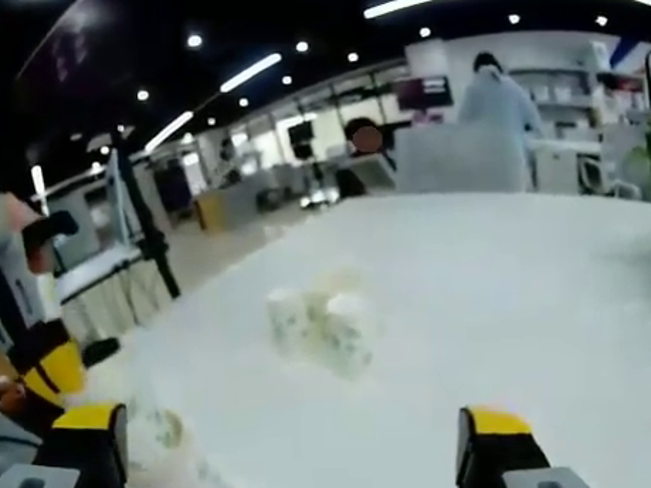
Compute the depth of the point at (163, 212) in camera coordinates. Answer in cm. About 509.5 centimeters from the camera.
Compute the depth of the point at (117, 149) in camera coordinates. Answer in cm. About 55.5 centimeters from the camera.
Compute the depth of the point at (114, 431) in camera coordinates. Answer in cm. About 6.3 centimeters from the camera.
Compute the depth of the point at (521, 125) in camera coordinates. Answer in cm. About 178.0 centimeters from the camera.
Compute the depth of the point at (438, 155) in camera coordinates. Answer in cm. About 103.5 centimeters from the camera.
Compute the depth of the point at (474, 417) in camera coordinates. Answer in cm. About 8.9 centimeters from the camera.
